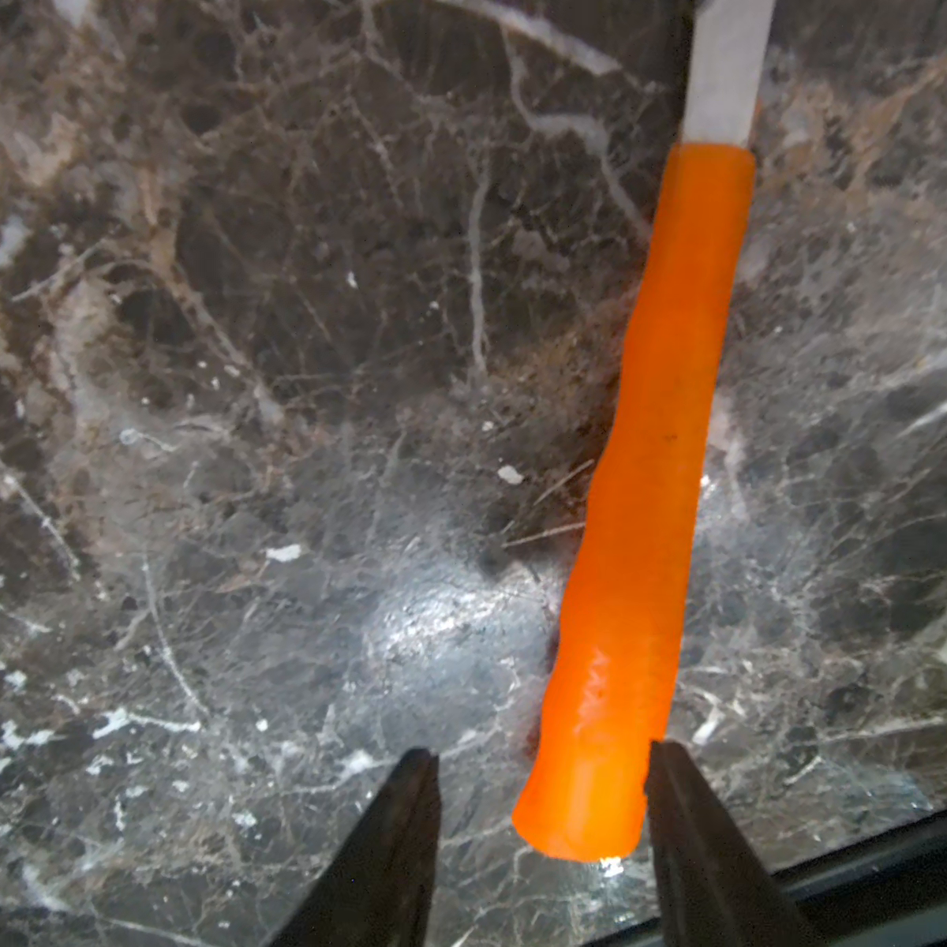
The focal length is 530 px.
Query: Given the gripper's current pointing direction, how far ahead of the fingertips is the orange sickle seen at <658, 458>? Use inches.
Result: 1.1 inches
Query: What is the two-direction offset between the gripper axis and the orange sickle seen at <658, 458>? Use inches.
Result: 0.8 inches to the right, then 1.8 inches up
